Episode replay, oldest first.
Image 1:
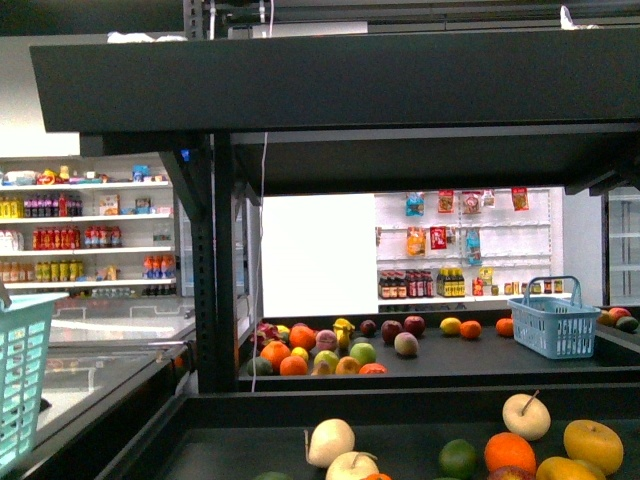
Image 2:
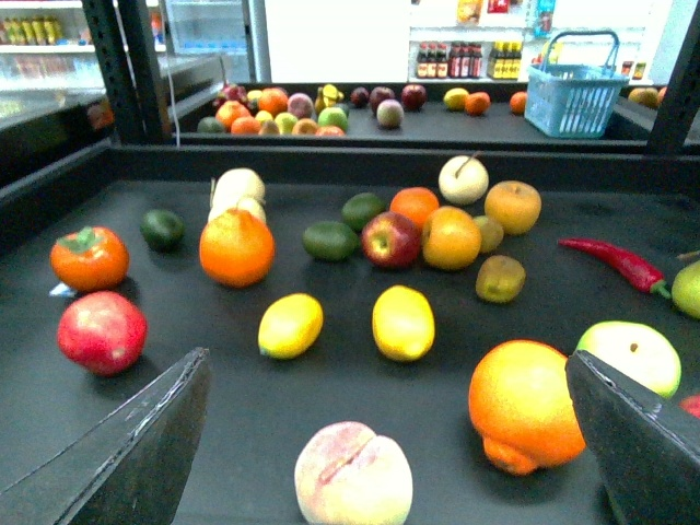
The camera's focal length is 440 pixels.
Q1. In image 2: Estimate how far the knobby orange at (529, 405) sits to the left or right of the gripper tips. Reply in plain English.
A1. Something like 12.3 centimeters to the right.

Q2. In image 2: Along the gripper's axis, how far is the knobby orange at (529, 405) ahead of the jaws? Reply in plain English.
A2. About 15.0 centimeters along the axis.

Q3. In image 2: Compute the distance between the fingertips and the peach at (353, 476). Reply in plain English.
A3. It measures 20.8 centimeters.

